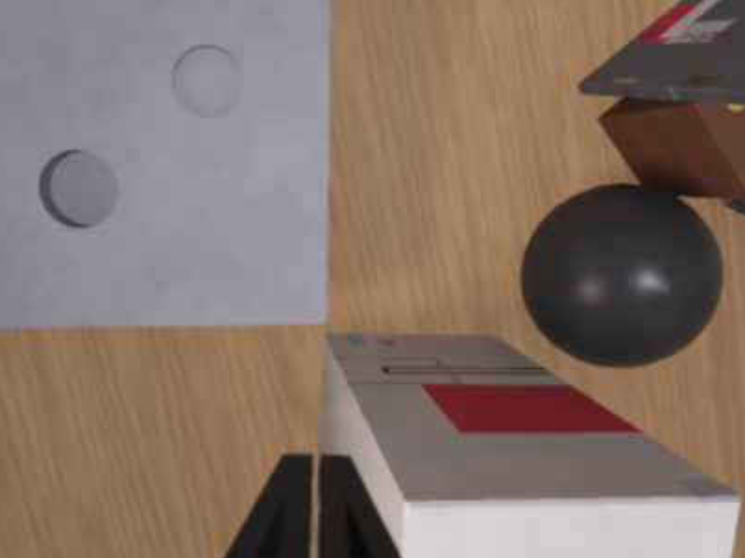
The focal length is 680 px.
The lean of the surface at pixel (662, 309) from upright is 80°.
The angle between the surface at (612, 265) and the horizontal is 36°.
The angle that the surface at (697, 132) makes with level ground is 89°.
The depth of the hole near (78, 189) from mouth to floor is 1 cm.
